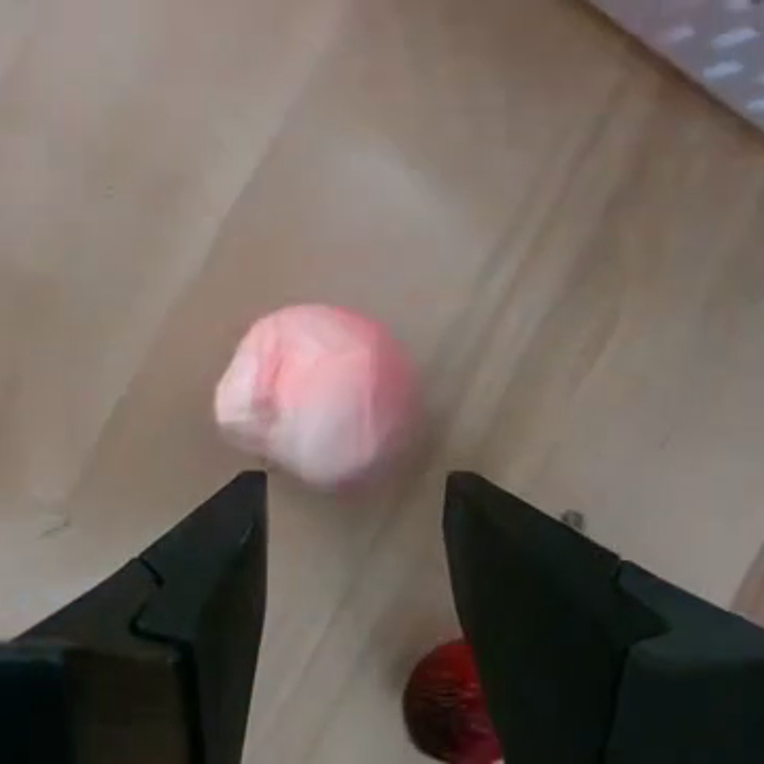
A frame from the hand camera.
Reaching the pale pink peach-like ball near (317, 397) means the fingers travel 8mm left, 12mm up and 18mm forward.
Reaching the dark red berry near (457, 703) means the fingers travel 18mm right, 42mm down and 2mm forward.
